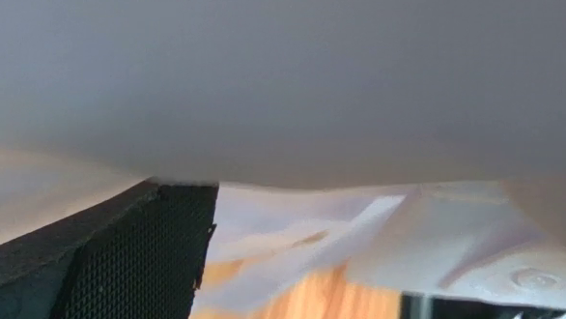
Q1. what is distance of the spot at <54, 294> to the camera
[m] Round it. Digits only.
A1. 0.09

Q2. Pick the farther one: the spot at <428, 304> or the spot at <141, 211>.
A2. spot at <428, 304>

Q3. How far does the camera sit from the spot at <154, 217> in m? Round it. Digits only.
A3. 0.12

Q4. Estimate how far from the lens the spot at <355, 292> is. [m] Round it. Digits only.
A4. 0.58

Q5. Could you estimate how far the spot at <101, 295> is from the camera in m? Round it. Digits only.
A5. 0.10

Q6. Calculate the distance from the spot at <141, 211> to the spot at <54, 294>. [m] Round it. Digits only.
A6. 0.03

